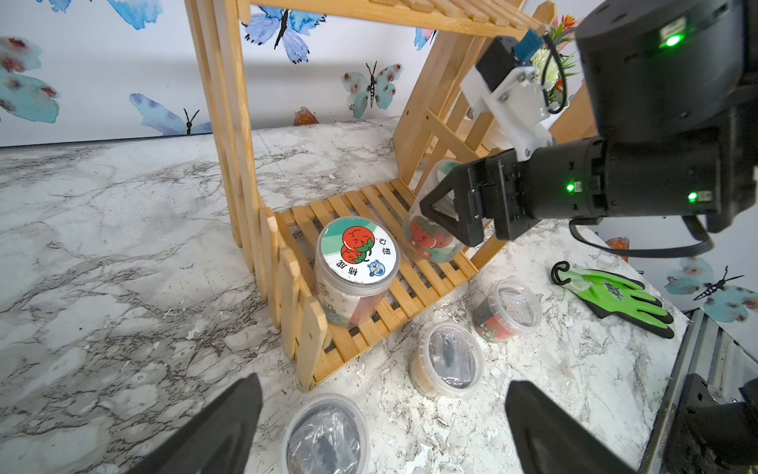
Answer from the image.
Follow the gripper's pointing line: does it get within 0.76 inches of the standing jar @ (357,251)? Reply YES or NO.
NO
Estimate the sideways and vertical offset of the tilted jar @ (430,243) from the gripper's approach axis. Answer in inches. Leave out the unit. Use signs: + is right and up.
(+2.2, -2.2)
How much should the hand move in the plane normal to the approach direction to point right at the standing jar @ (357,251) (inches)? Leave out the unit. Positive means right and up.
(-1.0, -1.4)
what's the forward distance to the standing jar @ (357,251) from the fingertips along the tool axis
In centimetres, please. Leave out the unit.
16.2
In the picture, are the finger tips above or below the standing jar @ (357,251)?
below
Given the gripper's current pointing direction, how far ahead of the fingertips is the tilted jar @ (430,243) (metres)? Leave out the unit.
0.214
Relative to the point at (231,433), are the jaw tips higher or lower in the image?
higher
